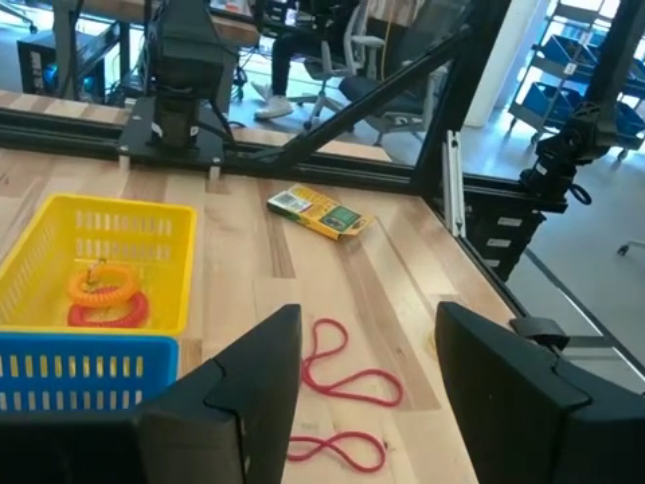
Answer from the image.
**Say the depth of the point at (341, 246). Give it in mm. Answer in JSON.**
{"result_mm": 493}

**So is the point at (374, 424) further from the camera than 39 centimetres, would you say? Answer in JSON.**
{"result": false}

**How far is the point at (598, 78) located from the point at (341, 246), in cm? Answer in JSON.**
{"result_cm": 48.9}

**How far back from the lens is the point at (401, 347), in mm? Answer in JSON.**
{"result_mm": 377}

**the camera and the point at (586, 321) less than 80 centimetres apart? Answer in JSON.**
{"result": false}

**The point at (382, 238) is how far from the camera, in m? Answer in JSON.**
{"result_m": 0.529}

